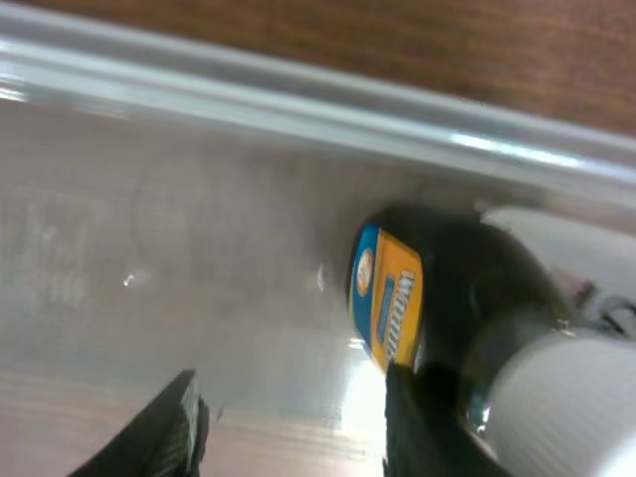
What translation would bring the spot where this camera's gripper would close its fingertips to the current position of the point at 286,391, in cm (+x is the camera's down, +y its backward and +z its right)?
(2.9, -8.3, -0.3)

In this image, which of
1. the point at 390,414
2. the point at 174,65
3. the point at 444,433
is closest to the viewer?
the point at 444,433

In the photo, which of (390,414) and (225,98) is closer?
(390,414)

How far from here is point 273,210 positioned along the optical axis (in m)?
0.159

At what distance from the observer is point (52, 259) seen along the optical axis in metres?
0.151

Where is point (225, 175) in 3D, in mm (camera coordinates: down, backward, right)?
(-23, -154, -34)

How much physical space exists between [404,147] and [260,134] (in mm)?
53

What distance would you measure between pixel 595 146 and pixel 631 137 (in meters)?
0.014

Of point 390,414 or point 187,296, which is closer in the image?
point 390,414

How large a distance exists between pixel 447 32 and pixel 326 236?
0.083 meters

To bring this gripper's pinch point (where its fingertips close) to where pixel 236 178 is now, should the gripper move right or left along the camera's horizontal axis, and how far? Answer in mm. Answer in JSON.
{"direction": "left", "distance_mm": 20}

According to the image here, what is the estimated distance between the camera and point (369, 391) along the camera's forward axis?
182mm

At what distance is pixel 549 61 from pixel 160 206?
149 mm

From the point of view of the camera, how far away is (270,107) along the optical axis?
151 mm

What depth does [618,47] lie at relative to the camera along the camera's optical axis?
0.164 m

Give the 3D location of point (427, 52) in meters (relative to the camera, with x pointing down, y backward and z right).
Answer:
(-0.065, -0.155, 0.038)

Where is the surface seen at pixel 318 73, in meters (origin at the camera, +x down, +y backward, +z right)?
(-0.058, -0.151, 0.000)

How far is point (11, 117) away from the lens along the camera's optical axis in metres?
0.139

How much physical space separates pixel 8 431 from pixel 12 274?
2.73 inches

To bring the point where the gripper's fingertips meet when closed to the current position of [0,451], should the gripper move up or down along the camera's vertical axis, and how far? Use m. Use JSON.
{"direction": "down", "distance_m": 0.055}

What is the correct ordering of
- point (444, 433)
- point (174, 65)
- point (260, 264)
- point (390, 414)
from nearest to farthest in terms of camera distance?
1. point (444, 433)
2. point (390, 414)
3. point (174, 65)
4. point (260, 264)

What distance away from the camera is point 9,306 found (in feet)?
0.502

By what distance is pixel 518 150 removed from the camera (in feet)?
0.549

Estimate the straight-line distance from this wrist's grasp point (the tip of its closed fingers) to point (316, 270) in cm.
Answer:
7.6

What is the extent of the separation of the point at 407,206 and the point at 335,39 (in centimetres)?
6.5

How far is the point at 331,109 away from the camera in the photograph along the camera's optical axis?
0.154 metres
